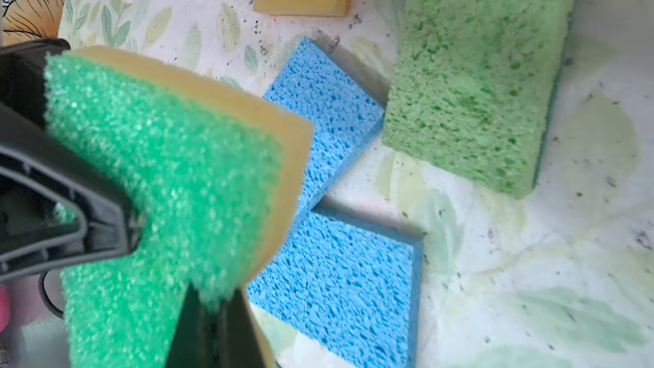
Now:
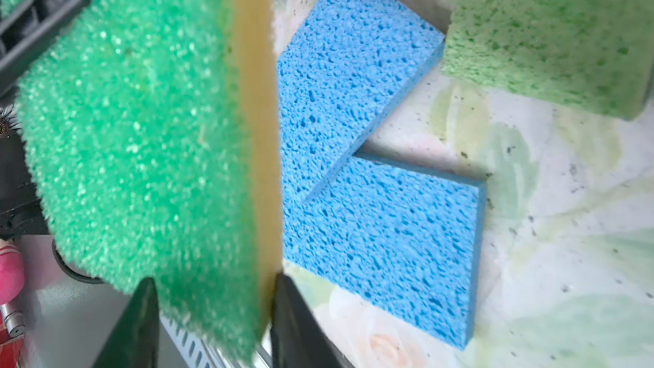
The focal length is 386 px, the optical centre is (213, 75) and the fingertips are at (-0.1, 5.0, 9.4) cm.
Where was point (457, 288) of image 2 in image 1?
[398, 337]
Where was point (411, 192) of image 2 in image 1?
[359, 247]
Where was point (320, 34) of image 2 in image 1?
[284, 99]
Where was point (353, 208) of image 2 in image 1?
[311, 259]
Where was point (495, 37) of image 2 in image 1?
[422, 116]
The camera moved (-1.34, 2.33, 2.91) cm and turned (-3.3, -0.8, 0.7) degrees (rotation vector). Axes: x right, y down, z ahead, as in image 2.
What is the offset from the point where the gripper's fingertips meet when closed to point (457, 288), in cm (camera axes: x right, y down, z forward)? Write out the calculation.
Match in image 1: (398, 337)
Lens distortion: small
Corrected for the turn = (398, 337) rotated by (3.3, 0.8, -0.7) degrees = (401, 305)
Parallax in x = 401 - 457 = -56 px
Pixels from centre = 401 - 213 = 188 px
Depth = (focal length × move right - pixels from centre × move ahead) / parallax = (386 × (-1.34) - 188 × 2.91) / (-56) = (-517.24 - 547.08) / (-56) = -1064.32 / (-56) = 19.0 cm
Right of the camera ≈ 12.1 cm
Down from the camera ≈ 9.8 cm
Offset = (right, down, depth) - fingertips = (12.1, 9.8, 19.0) - (-0.1, 5.0, 9.4) = (12.2, 4.8, 9.6) cm
Between the fingers? no
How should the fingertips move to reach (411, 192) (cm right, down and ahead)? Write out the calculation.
Match in image 1: (359, 247)
Lens distortion: small
Corrected for the turn = (359, 247) rotated by (3.3, 0.8, -0.7) degrees = (364, 220)
Parallax in x = 364 - 411 = -47 px
Pixels from centre = 364 - 213 = 151 px
Depth = (focal length × move right - pixels from centre × move ahead) / parallax = (386 × (-1.34) - 151 × 2.91) / (-47) = (-517.24 - 439.41) / (-47) = -956.65 / (-47) = 20.4 cm
Right of the camera ≈ 10.5 cm
Down from the camera ≈ 5.7 cm
Offset = (right, down, depth) - fingertips = (10.5, 5.7, 20.4) - (-0.1, 5.0, 9.4) = (10.6, 0.7, 11.0) cm
Between the fingers? no
